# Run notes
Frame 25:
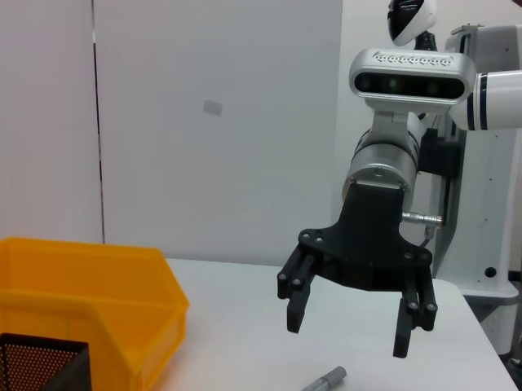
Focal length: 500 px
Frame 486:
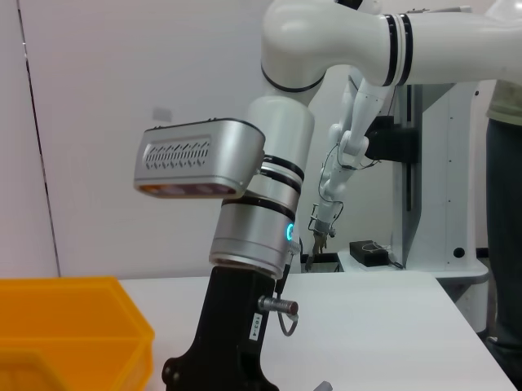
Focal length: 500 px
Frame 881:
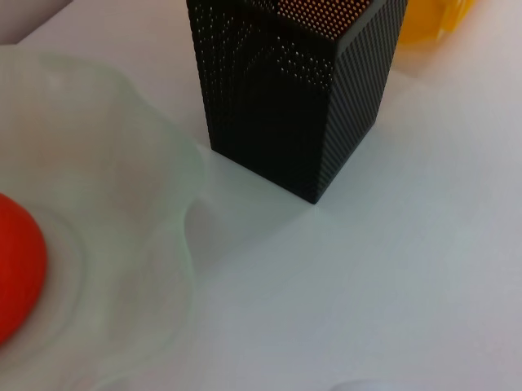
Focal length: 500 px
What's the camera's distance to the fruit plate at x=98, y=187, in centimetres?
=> 27.0 centimeters
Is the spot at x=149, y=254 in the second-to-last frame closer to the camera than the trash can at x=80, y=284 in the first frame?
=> no
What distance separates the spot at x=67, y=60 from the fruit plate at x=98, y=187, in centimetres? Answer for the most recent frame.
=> 6.6 centimeters
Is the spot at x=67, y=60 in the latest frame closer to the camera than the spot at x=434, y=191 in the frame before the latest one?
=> yes
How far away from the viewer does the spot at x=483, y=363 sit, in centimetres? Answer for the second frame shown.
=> 51.2 centimeters
